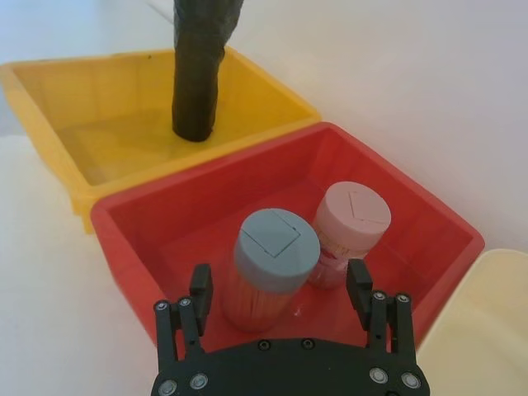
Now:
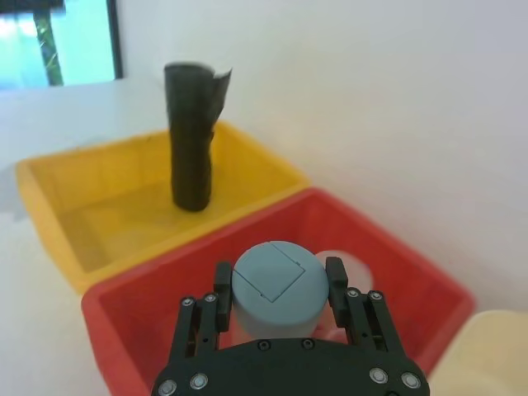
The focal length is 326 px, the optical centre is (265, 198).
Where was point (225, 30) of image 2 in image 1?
out of view
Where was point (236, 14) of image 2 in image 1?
out of view
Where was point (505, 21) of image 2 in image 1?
out of view
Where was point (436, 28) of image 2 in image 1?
out of view
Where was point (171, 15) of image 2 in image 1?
out of view
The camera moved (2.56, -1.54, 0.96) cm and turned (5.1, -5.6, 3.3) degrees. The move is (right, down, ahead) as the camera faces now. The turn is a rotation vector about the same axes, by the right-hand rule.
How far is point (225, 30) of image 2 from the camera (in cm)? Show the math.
Same point in image 1: out of view, so can't triangulate
Estimated depth: about 45.9 cm
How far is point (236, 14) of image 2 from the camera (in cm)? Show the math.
Same point in image 1: out of view, so can't triangulate
Estimated depth: about 43.2 cm
